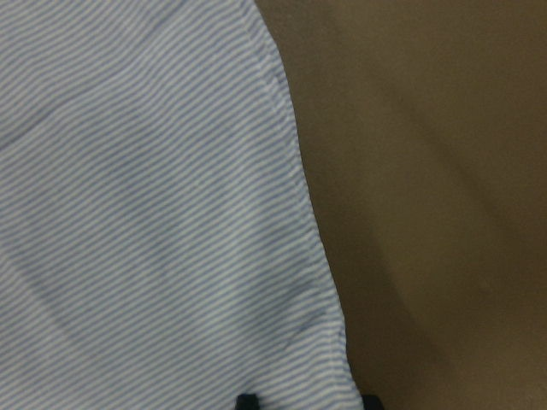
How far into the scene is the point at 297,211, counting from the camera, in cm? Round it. 13 cm.
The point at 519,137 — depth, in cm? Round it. 14 cm.
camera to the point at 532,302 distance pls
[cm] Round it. 14 cm.
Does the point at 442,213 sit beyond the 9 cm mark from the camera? Yep.
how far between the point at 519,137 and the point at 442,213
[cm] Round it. 4 cm.
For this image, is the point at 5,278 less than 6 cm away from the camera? Nope.
